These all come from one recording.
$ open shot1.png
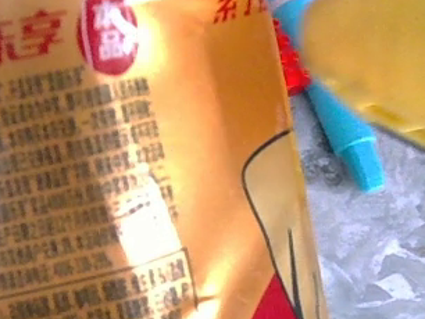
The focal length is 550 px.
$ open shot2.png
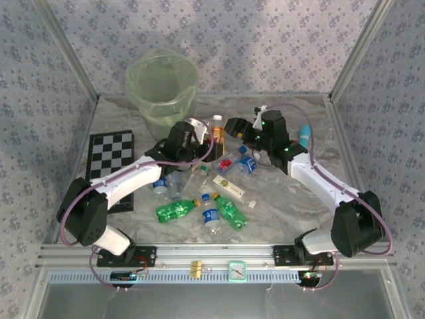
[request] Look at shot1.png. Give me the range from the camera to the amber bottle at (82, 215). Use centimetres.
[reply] 4.6 cm.
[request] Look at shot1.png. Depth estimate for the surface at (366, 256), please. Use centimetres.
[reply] It's roughly 40.9 cm from the lens.
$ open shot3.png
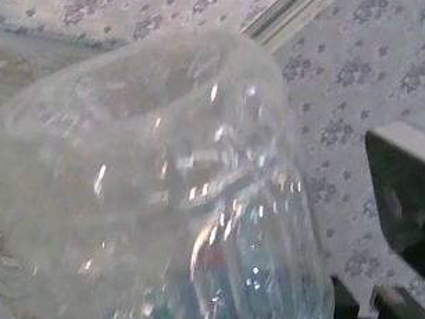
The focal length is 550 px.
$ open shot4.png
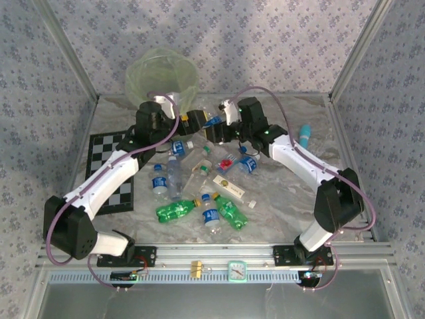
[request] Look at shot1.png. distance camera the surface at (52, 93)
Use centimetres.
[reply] The depth is 4.5 cm.
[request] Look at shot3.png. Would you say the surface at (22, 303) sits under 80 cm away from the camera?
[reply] Yes
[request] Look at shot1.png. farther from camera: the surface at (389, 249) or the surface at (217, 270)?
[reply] The surface at (389, 249) is further away.
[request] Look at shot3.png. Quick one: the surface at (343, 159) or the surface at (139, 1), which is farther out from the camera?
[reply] It would be the surface at (343, 159).
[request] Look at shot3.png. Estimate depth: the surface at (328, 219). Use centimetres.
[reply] Estimated at 80.3 cm.
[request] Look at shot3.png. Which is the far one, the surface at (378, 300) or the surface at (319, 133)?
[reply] The farther one is the surface at (319, 133).
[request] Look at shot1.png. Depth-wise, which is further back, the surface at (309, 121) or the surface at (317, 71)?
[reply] The farther one is the surface at (309, 121).
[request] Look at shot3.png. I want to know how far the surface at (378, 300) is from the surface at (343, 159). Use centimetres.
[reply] The distance is about 61.2 cm.
